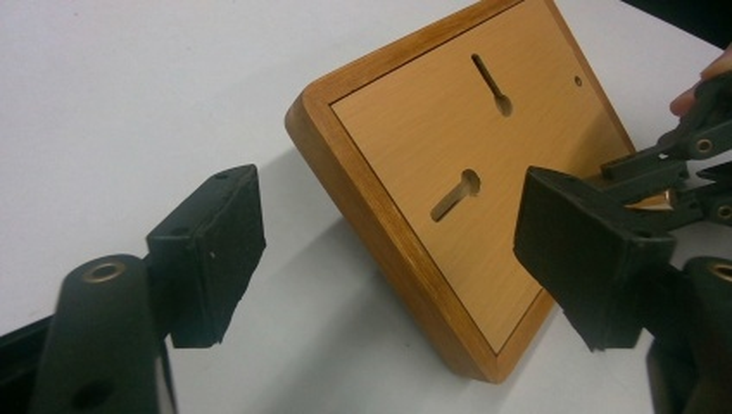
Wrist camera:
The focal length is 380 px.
Question: Do you think point column 655, row 90 or point column 14, row 292 is closer to the camera?
(1) point column 14, row 292
(2) point column 655, row 90
Answer: 1

Question: Do you think point column 273, row 330 or point column 220, row 316 is closer to the camera?
(1) point column 273, row 330
(2) point column 220, row 316
Answer: 2

Question: Do you think point column 473, row 140 or point column 292, row 183 is closer to the camera?
(1) point column 473, row 140
(2) point column 292, row 183
Answer: 1

